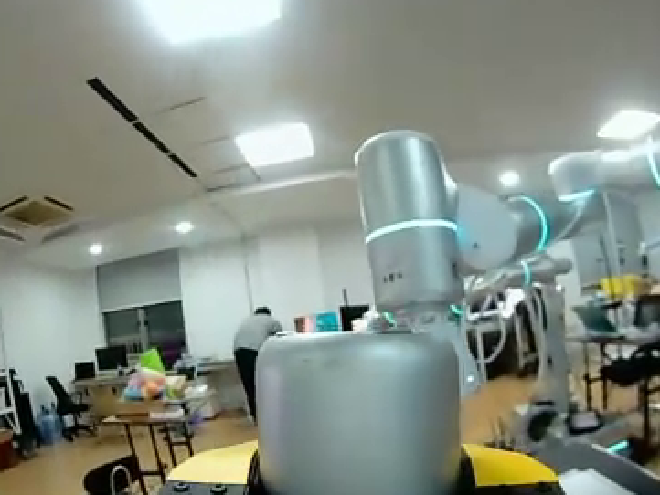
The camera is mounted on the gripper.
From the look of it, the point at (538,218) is 0.6 metres from the camera.
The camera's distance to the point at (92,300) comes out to 5.2 metres.
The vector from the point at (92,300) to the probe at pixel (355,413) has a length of 6.4 metres.
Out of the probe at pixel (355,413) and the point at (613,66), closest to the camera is the probe at pixel (355,413).
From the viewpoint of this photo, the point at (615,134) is 3.4 metres away.
